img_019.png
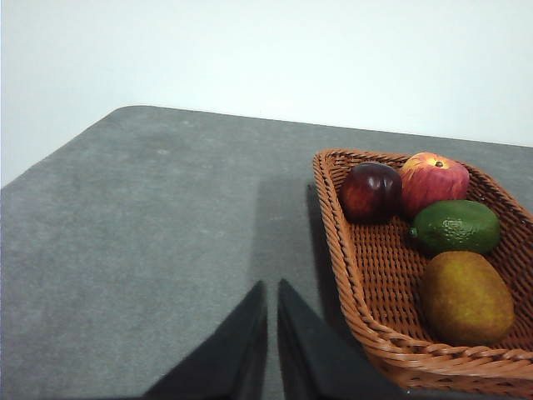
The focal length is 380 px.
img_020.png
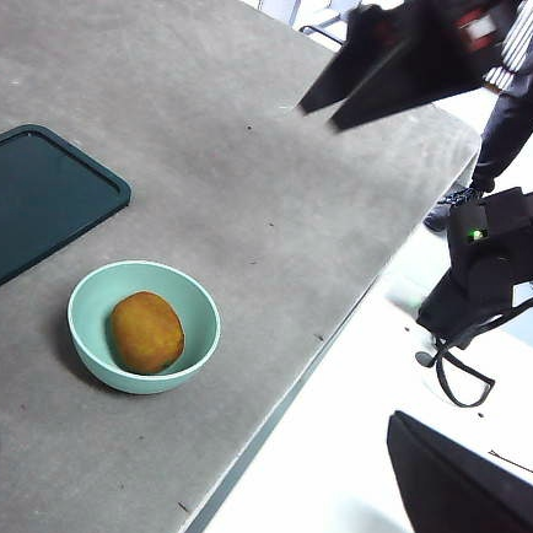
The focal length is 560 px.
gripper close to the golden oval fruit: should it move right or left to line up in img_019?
right

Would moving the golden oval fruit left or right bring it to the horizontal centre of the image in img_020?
right

